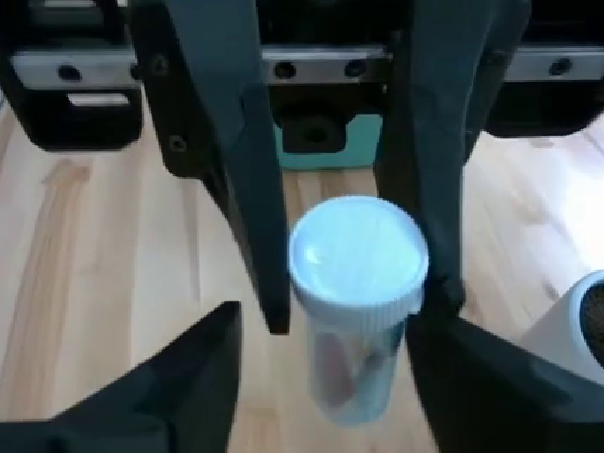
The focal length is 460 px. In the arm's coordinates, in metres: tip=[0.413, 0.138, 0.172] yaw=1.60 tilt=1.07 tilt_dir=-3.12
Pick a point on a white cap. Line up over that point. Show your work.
White cap: at (356, 249)
Where the gripper would land: (334, 324)
Gap right in the picture ≈ 0.001 m
Gap up in the picture ≈ -0.003 m
Picture right, in the arm's axes = (cos(yaw), sin(yaw)) = (cos(1.60), sin(1.60)) = (-0.029, 1.000)
Picture up, in the arm's axes = (-sin(yaw), cos(yaw)) = (-1.000, -0.029)
Move = gap right × picture right + gap up × picture up = 0.001 × (-0.029, 1.000) + (-0.003) × (-1.000, -0.029) = (0.003, 0.001) m
New position = tip + move = (0.413, 0.138) + (0.003, 0.001) = (0.416, 0.139) m
Distance to move = √(0.003² + 0.001²) = 0.003 m
Lined up before moving (within 0.02 m)? 0.003 < 0.02, so yes
